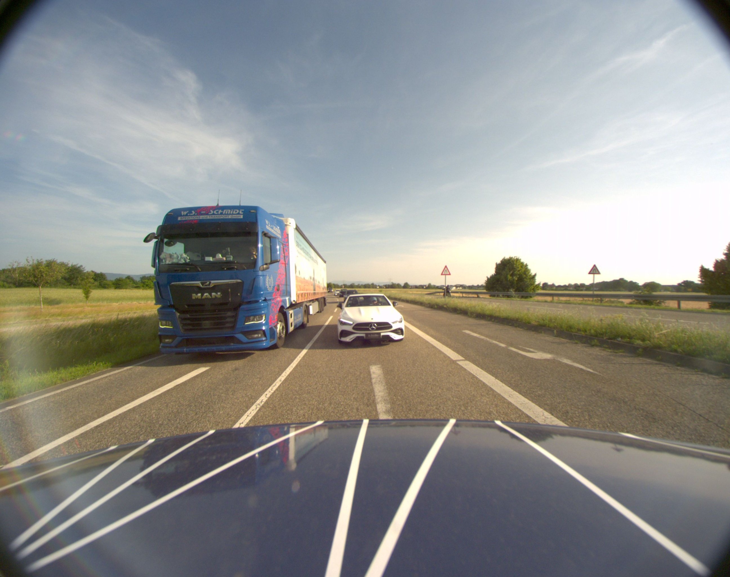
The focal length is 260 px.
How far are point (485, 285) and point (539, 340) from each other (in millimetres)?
30561

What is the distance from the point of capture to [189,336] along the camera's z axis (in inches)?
217

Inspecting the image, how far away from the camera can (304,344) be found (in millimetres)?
8062

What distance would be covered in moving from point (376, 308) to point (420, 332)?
1.96 meters

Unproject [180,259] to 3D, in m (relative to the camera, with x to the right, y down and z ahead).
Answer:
(-4.76, -0.81, 6.55)

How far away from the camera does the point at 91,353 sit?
7265 mm

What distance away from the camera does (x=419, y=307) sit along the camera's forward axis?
20104 millimetres

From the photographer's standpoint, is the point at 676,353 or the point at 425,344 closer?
the point at 676,353

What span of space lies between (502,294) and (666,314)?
16.1 m

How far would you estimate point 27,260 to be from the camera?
1922 cm

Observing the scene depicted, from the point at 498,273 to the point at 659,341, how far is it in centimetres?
3087

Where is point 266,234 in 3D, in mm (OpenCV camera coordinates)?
(-2544, -1445, 6497)

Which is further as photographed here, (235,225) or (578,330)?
(578,330)

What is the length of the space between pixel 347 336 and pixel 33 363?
28.7 ft

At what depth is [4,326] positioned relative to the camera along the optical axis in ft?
51.8

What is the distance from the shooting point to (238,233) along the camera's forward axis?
5776 mm

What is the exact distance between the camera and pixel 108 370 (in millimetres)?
5716

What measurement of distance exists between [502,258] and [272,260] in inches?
1365

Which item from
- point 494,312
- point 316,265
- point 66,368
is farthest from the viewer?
point 316,265

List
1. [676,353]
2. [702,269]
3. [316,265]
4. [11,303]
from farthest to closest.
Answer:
[11,303] → [702,269] → [316,265] → [676,353]

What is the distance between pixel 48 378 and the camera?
19.7 ft

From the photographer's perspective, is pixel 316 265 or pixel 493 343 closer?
pixel 493 343

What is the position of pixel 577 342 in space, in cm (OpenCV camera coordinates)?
(544, 132, 660)
